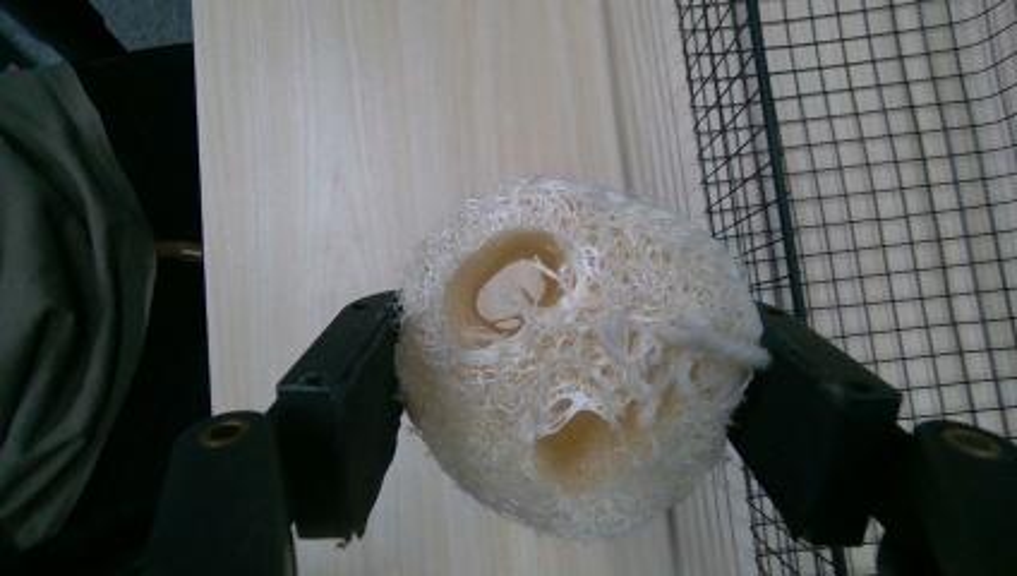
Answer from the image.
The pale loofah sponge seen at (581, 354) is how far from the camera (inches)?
3.1
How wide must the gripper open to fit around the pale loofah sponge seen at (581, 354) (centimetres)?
5.8
